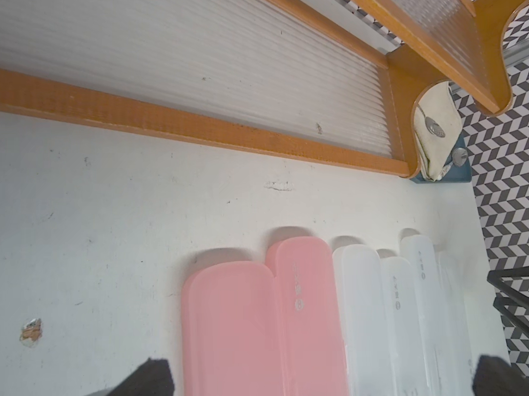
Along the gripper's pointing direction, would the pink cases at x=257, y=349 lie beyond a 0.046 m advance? yes
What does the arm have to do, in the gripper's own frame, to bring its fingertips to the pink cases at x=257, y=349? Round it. left: 0.04 m, then down: 0.14 m, then forward: 0.11 m
